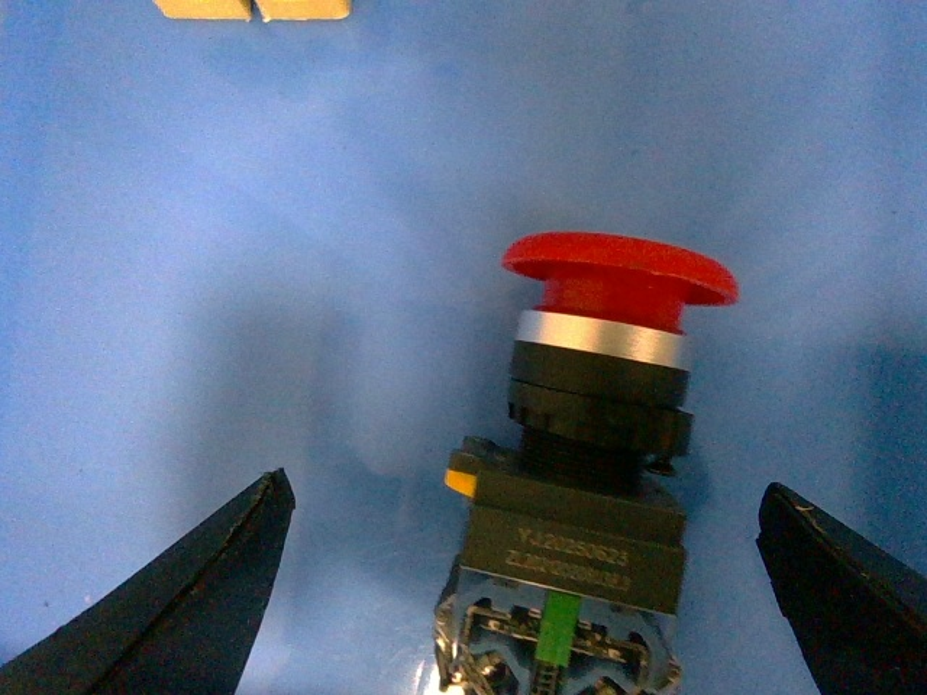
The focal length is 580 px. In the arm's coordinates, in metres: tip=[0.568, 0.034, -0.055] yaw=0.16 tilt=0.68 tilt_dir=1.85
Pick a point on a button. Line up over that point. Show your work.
Button: pixel (596, 436)
Spot straight below the gripper: (513, 478)
Gap right in the picture ≈ 0.011 m
Gap up in the picture ≈ 0.007 m
Picture right, in the arm's axes = (cos(yaw), sin(yaw)) = (cos(0.16), sin(0.16)) = (0.987, 0.159)
Picture up, in the arm's axes = (-sin(yaw), cos(yaw)) = (-0.159, 0.987)
Move = gap right · picture right + gap up · picture up = 0.011 · (0.987, 0.159) + 0.007 · (-0.159, 0.987) = (0.010, 0.009) m
New position = tip + move = (0.568, 0.034) + (0.010, 0.009) = (0.578, 0.043) m
Distance to move = √(0.010² + 0.009²) = 0.013 m
Lined up already (within 0.02 m)? 0.013 < 0.02, so yes
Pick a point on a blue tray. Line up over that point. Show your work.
Blue tray: pixel (217, 288)
Spot straight below the gripper: (513, 478)
Gap right in the picture ≈ -0.066 m
Gap up in the picture ≈ 0.039 m
Picture right, in the arm's axes = (cos(yaw), sin(yaw)) = (cos(0.16), sin(0.16)) = (0.987, 0.159)
Picture up, in the arm's axes = (-sin(yaw), cos(yaw)) = (-0.159, 0.987)
Move = gap right · picture right + gap up · picture up = -0.066 · (0.987, 0.159) + 0.039 · (-0.159, 0.987) = (-0.071, 0.028) m
New position = tip + move = (0.568, 0.034) + (-0.071, 0.028) = (0.497, 0.062) m
Distance to move = √((-0.071)² + 0.028²) = 0.076 m
Lined up already (within 0.02 m)? 0.076 ≥ 0.02, so no
